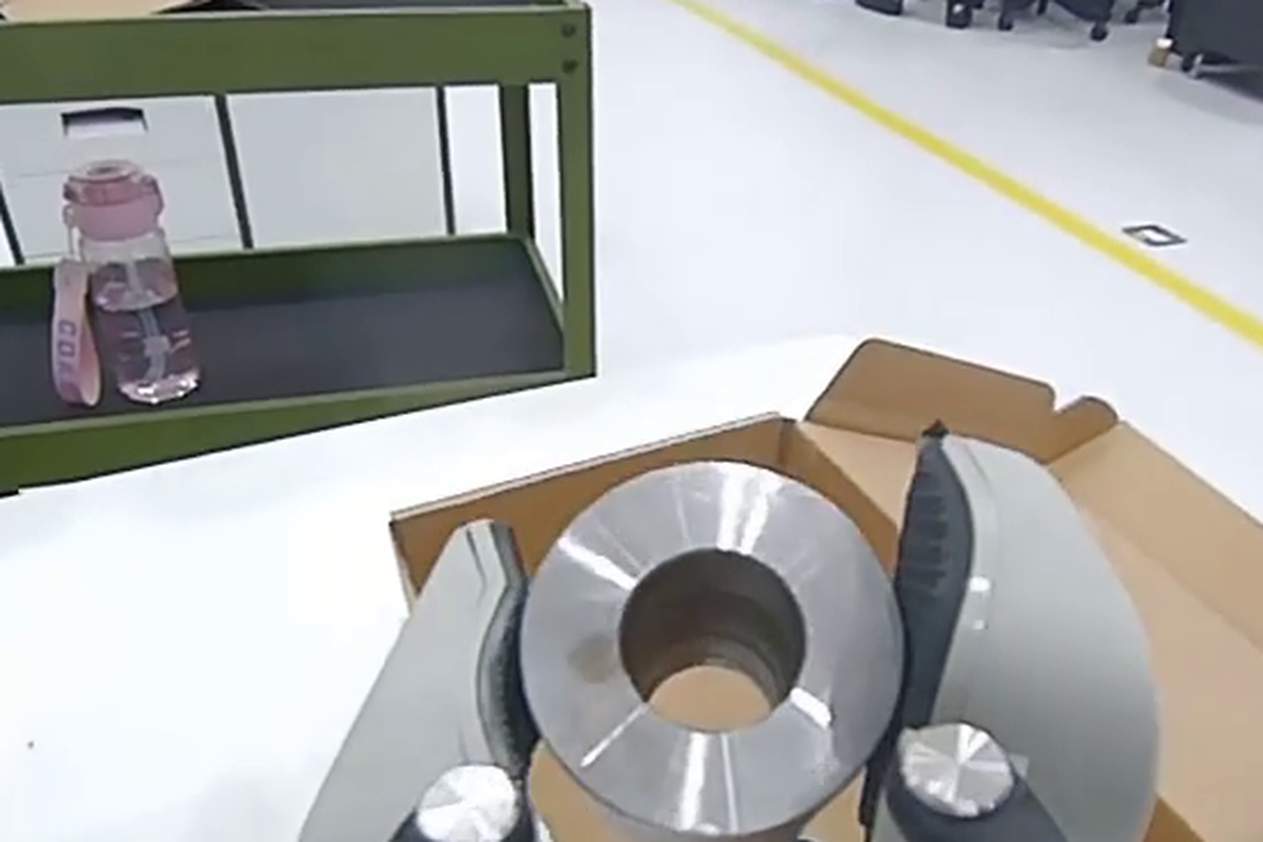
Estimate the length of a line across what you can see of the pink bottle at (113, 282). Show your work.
True span ≈ 10.4 cm
Opposite edges: (56, 282), (177, 282)
Span in the image = 177 − 56 = 121 px
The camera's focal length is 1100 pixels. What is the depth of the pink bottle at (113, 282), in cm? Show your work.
Distance from the camera = focal length × true span ÷ span in the image = 1100 × 10.4 ÷ 121 = 94.5 cm
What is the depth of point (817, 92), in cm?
336.3
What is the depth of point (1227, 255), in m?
2.554
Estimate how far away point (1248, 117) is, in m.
3.518
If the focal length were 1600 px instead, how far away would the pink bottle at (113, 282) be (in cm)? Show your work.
Distance from the camera = focal length × true span ÷ span in the image = 1600 × 10.4 ÷ 121 = 137.5 cm
